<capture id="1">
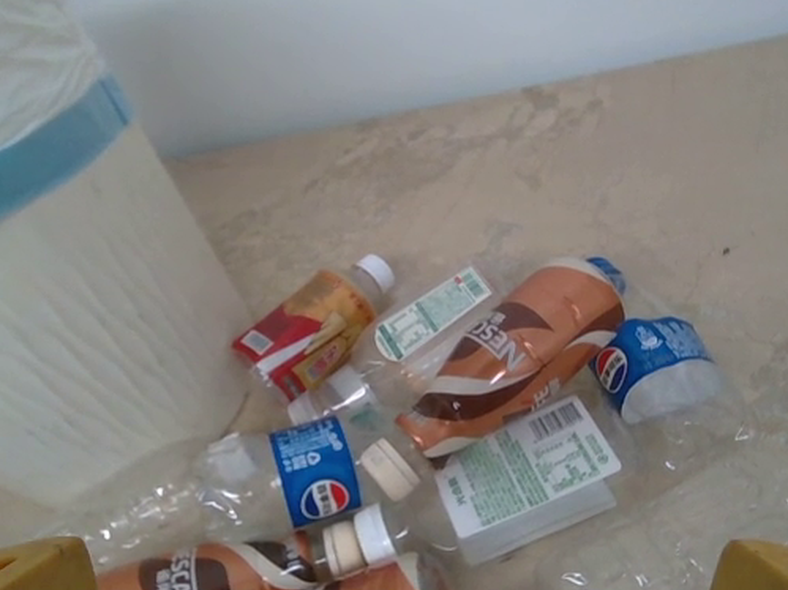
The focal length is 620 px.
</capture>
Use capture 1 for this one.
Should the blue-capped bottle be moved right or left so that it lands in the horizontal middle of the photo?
left

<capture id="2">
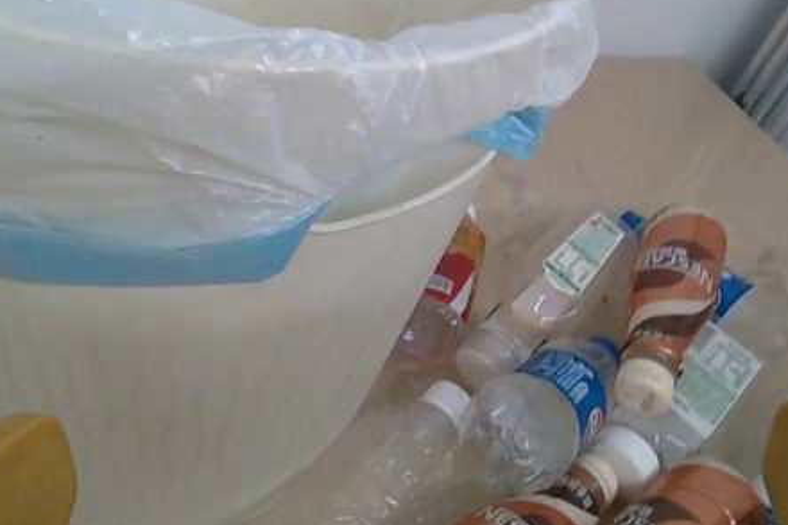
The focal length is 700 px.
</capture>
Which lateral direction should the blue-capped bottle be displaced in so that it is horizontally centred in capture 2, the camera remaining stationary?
left

